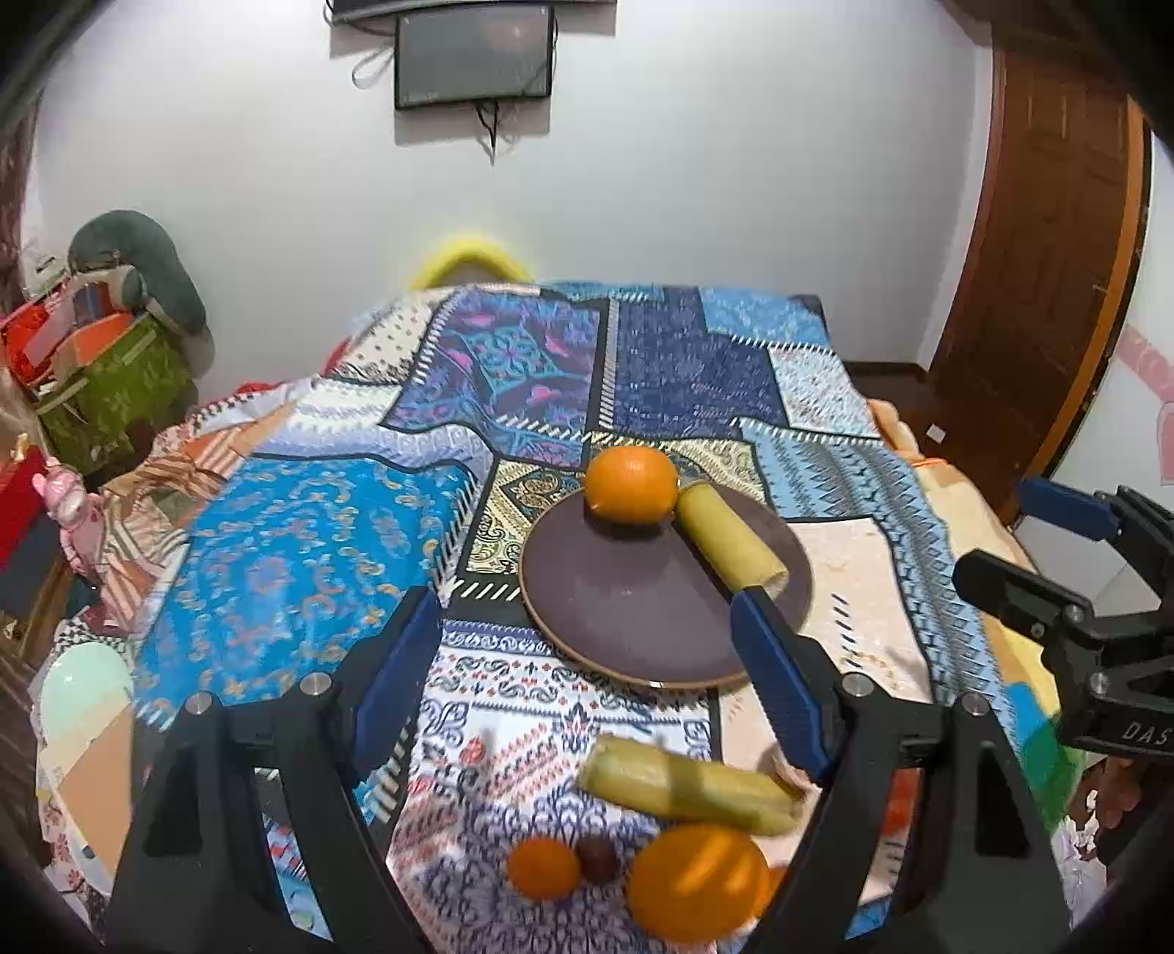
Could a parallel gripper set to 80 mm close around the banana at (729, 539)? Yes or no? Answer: Yes.
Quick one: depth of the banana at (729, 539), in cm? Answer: Somewhere near 27.8 cm.
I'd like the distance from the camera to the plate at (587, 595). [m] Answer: That's 0.277 m.
